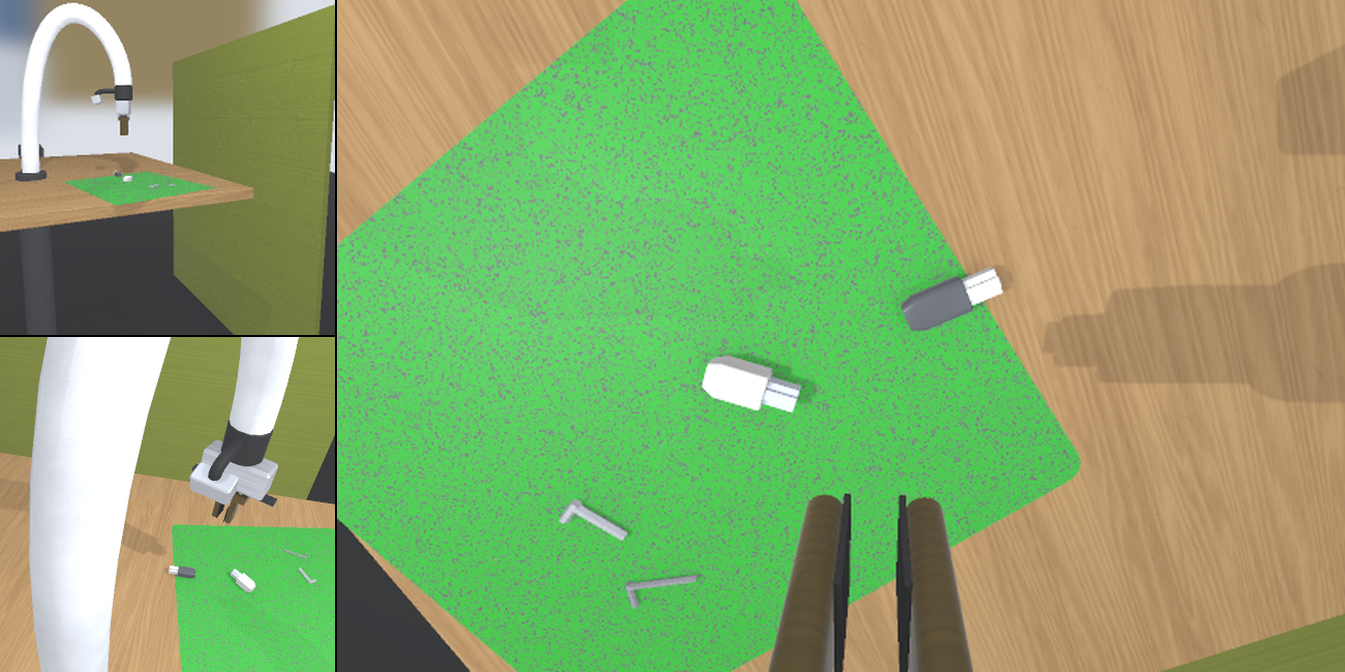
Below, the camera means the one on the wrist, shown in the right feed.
Query: quick check: the plug seen at (950, 298) left or right of the tool tip
(1) left (2) right
Result: 2
Query: How far are the gripper fingertips from the hex key seen at (591, 518)?
(1) 0.21m (2) 0.12m
Result: 1
Query: 0.08m forward along the gripper axis — would that still leave it short of the plug seen at (950, 298)?
(1) Yes (2) No
Result: 1
